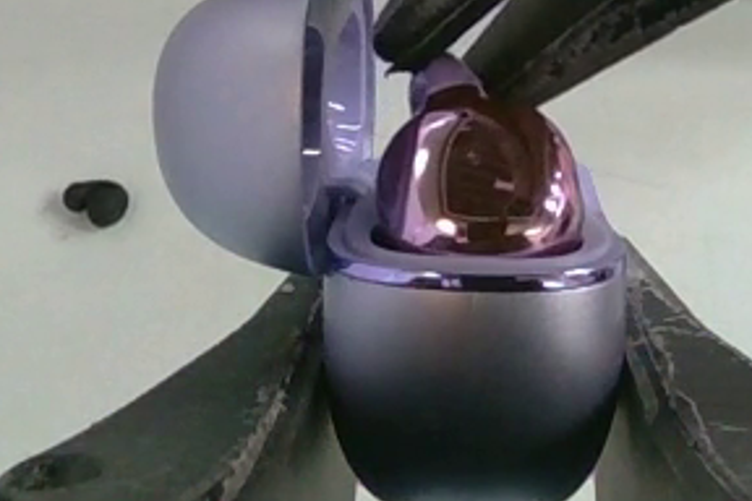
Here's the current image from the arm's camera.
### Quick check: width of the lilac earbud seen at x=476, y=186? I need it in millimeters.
17 millimeters.

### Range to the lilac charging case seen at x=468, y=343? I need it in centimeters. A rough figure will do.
10 centimeters.

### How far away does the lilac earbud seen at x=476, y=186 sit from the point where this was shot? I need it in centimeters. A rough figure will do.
10 centimeters.

